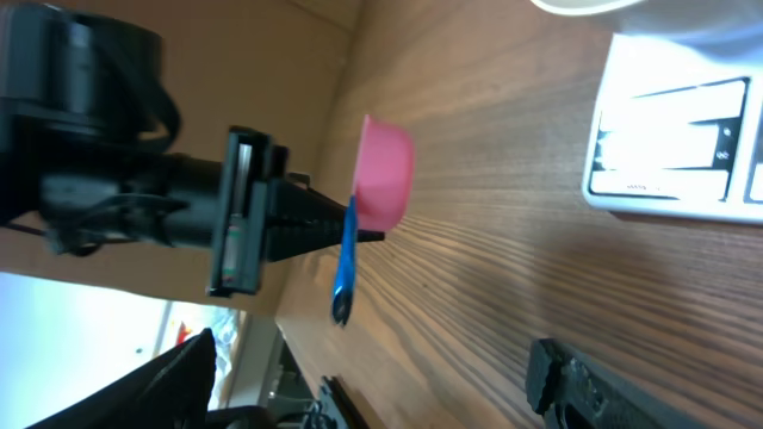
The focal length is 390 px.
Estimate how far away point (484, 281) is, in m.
0.312
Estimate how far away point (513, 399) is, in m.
0.261
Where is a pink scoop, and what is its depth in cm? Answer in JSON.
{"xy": [383, 184], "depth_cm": 22.7}
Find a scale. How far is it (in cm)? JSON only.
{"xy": [674, 160], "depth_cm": 18.8}
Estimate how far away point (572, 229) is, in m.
0.251
